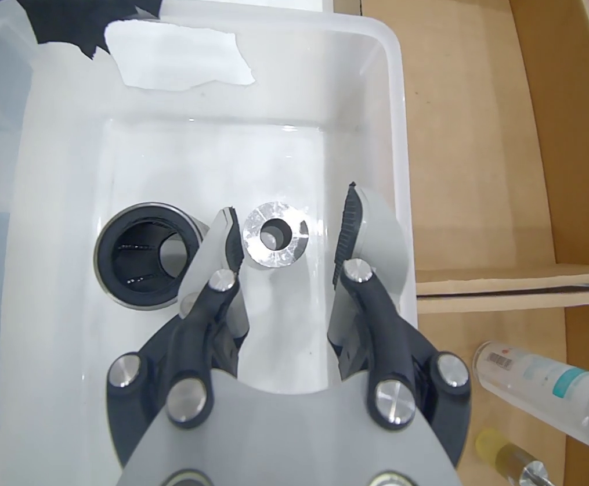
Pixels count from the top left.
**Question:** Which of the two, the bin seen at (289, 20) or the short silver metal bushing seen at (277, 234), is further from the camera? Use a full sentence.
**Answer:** Depth comparison of the bin seen at (289, 20) and the short silver metal bushing seen at (277, 234): the farther is the short silver metal bushing.

